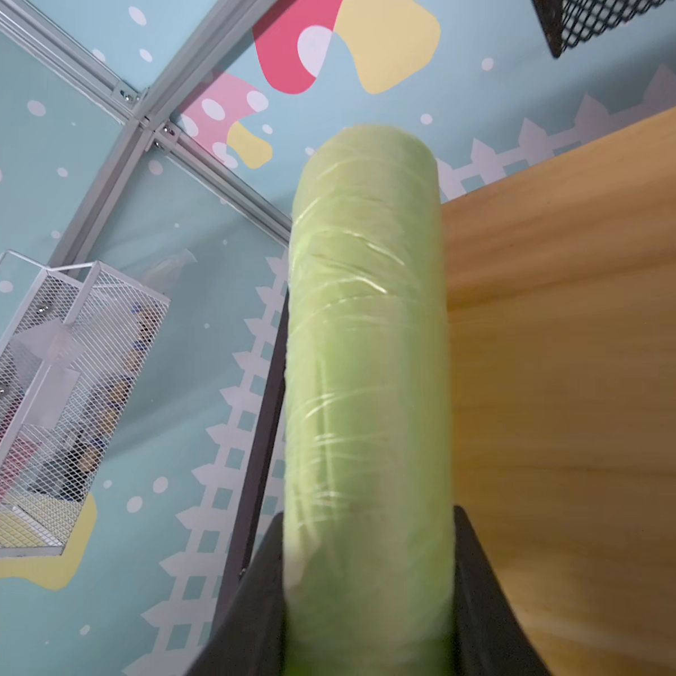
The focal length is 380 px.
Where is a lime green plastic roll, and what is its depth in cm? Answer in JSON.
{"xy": [369, 517], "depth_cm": 7.3}
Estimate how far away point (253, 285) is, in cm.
68.7
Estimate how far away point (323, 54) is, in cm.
42.4
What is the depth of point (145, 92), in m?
0.505
